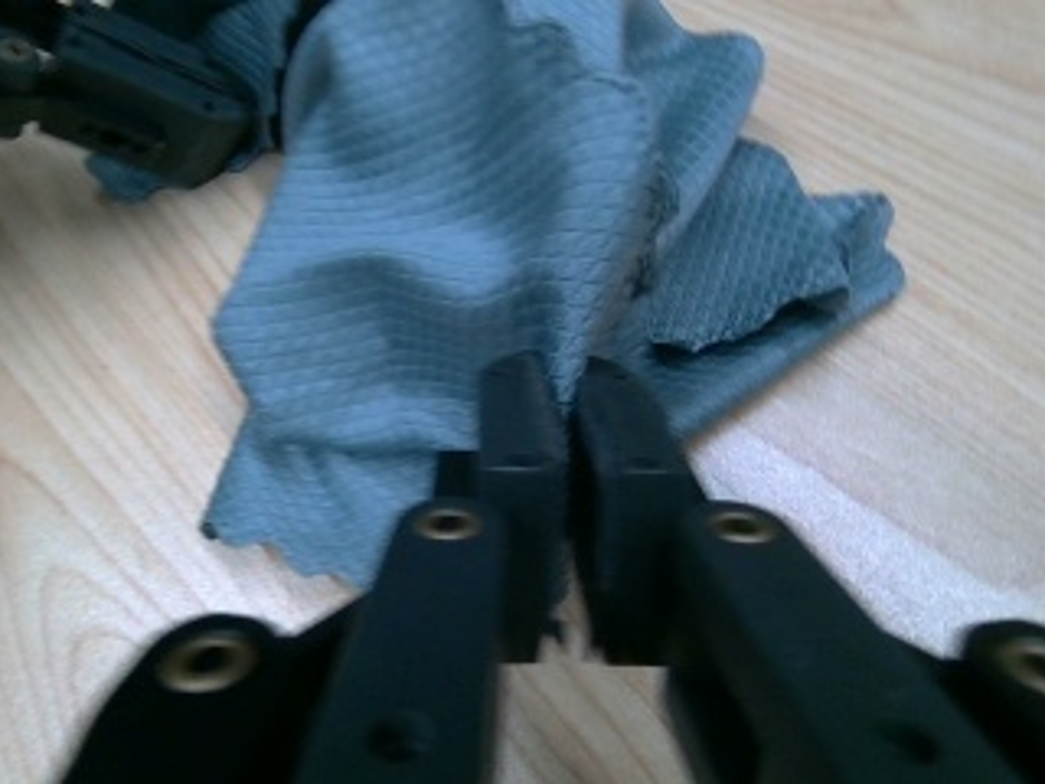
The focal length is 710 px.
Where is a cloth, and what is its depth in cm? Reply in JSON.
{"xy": [546, 122], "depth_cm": 10.2}
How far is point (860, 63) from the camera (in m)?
0.165
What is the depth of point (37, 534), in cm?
13.7
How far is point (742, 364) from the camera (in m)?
0.114
